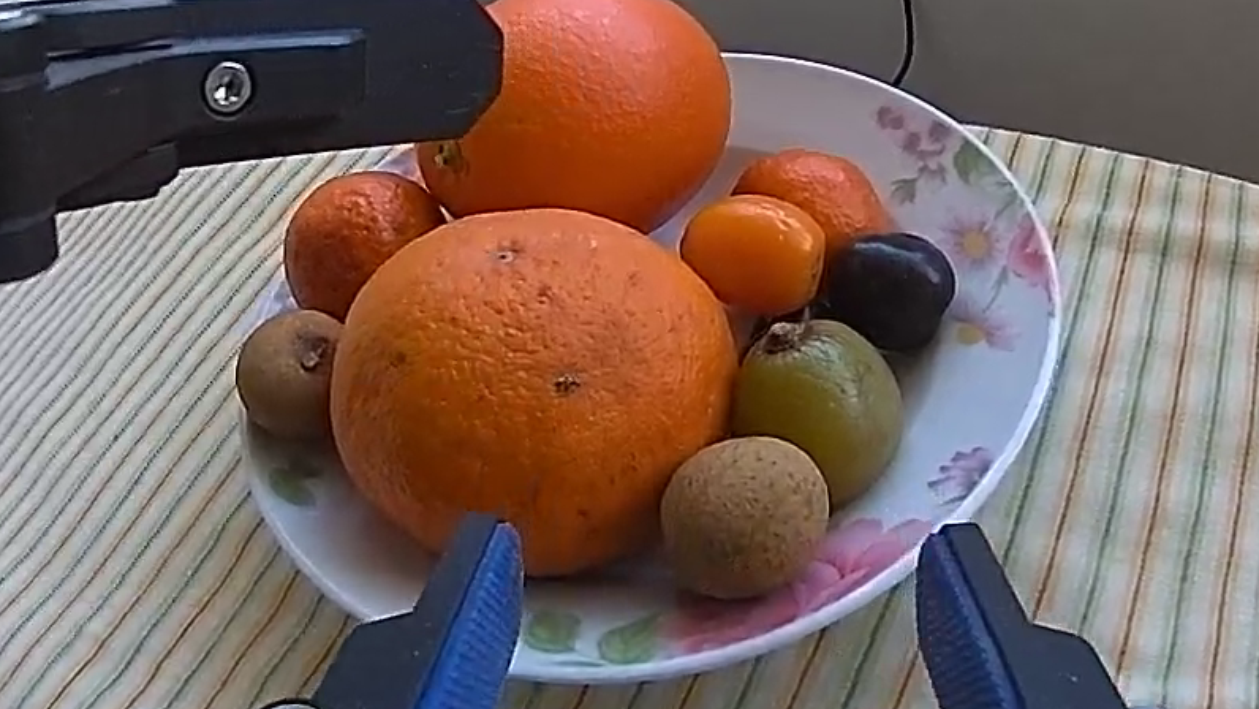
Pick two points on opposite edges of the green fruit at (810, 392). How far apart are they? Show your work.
Real size ~ 3.1 cm
Edges: (753, 350), (893, 454)
Size in pixels = sqrt((893 - 753)**2 + (454 - 350)**2) = 174 px
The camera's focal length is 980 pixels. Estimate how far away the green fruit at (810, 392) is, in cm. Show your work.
Distance from the camera = focal length * real size / size in pixels = 980 * 3.1 / 174 = 17.5 cm
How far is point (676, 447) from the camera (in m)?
0.16
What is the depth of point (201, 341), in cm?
25.5
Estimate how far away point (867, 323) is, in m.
0.20
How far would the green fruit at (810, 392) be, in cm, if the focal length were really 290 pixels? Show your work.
Distance from the camera = focal length * real size / size in pixels = 290 * 3.1 / 174 = 5.2 cm
